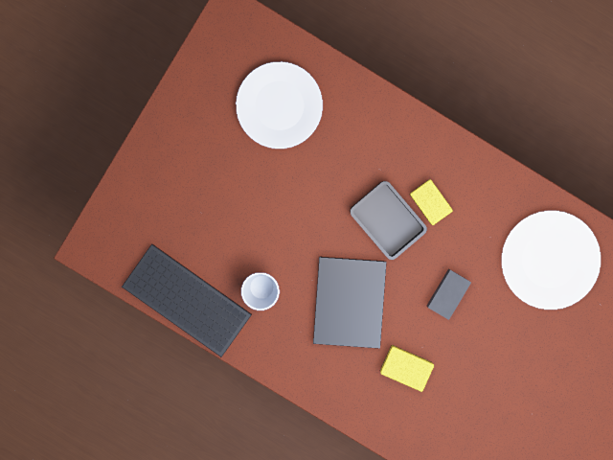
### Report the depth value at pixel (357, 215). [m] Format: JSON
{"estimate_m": 3.01}

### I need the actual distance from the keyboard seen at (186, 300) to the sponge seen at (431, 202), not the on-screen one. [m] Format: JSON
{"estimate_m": 0.65}

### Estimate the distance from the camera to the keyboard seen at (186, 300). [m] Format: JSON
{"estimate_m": 3.01}

